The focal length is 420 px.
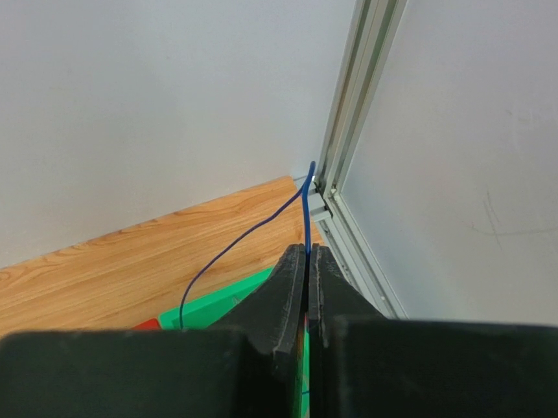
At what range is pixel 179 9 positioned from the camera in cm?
30.1

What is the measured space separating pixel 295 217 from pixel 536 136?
320 mm

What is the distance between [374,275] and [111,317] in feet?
1.076

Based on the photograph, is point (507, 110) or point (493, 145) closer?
point (507, 110)

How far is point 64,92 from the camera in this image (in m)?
0.323

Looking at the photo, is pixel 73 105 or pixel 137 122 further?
pixel 137 122

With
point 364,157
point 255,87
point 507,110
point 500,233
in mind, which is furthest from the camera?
point 364,157

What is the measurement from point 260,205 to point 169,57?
0.823ft

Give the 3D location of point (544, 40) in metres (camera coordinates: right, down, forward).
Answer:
(0.157, -0.100, 0.236)

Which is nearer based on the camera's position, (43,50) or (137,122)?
(43,50)

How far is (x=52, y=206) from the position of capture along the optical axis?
43.3cm

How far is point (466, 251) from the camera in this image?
14.60 inches

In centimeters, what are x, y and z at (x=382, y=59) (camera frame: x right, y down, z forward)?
(9.8, -14.2, 39.0)

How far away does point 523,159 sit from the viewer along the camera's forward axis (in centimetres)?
27.7

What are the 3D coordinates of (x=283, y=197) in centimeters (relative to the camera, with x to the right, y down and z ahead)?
(0.7, -1.6, 55.5)

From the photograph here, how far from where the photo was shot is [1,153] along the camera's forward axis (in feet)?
1.148

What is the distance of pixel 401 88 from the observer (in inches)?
15.22

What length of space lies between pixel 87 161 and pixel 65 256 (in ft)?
0.522

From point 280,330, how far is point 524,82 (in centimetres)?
26.3

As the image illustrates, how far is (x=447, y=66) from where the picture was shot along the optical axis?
0.319 m

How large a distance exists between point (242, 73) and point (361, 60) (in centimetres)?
11.6

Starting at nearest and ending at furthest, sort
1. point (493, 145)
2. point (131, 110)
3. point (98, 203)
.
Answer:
point (493, 145)
point (131, 110)
point (98, 203)

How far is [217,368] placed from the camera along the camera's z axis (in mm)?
34
